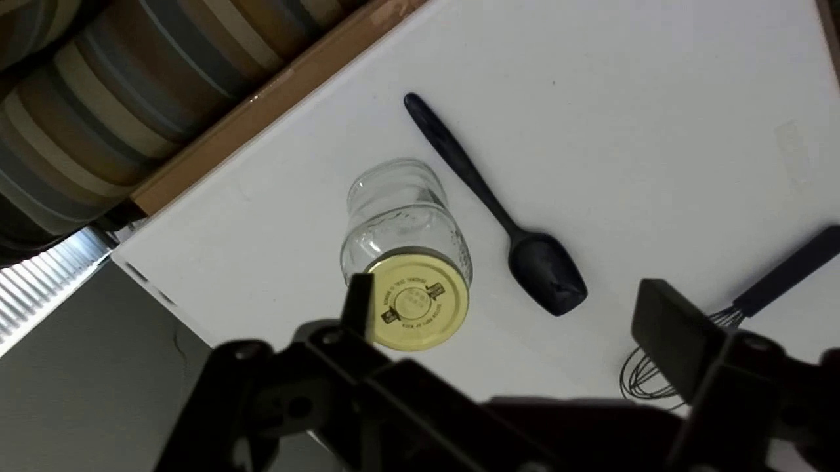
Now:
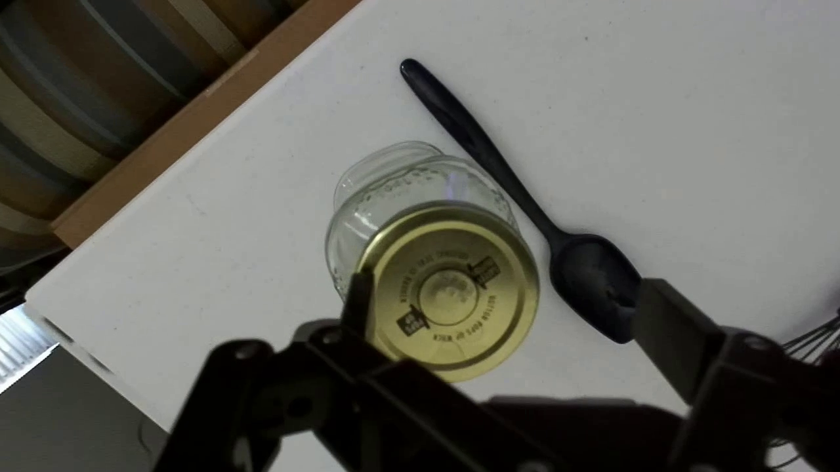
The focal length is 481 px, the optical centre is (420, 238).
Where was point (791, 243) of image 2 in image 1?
[704, 249]
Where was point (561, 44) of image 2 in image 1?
[533, 88]
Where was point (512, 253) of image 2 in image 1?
[454, 281]
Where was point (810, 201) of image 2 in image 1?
[723, 218]
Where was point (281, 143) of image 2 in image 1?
[309, 150]
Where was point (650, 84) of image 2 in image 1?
[602, 122]
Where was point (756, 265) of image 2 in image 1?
[674, 263]
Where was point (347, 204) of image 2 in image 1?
[358, 227]
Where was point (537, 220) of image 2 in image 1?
[502, 219]
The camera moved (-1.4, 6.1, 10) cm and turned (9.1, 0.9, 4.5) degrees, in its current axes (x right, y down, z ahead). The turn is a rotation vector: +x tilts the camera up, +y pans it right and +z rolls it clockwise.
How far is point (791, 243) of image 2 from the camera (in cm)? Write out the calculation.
In image 1: (704, 249)
Lens distortion: small
Corrected for the turn = (704, 249) rotated by (-9.1, -0.9, -4.5) degrees = (700, 304)
Parallax in x = 700 − 791 = -91 px
Pixels from centre = 700 − 420 = 280 px
Depth = (focal length × move right − pixels from centre × move ahead) / parallax = (481 × (-1.4) − 280 × 10) / (-91) = (-673.4 − 2800) / (-91) = -3473.4 / (-91) = 38.2 cm
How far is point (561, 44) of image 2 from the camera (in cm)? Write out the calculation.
In image 1: (533, 88)
Lens distortion: small
Corrected for the turn = (533, 88) rotated by (-9.1, -0.9, -4.5) degrees = (512, 161)
Parallax in y = 161 − 44 = 117 px
Pixels from centre = 161 − 238 = -77 px
Depth = (focal length × move down − pixels from centre × move ahead) / parallax = (481 × 6.1 − (-77) × 10) / 117 = (2934.1 − (-770)) / 117 = 3704.1 / 117 = 31.7 cm
